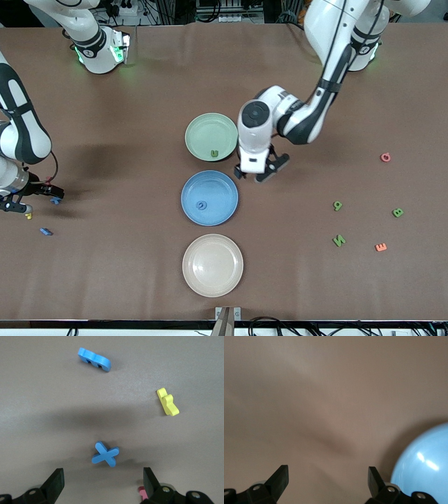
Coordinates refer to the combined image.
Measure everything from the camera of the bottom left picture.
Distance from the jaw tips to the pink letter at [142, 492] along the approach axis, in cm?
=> About 1.1 centimeters.
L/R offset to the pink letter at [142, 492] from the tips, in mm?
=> 50 millimeters right.
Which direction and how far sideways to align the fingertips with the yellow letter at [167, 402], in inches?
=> 2.9 inches right.
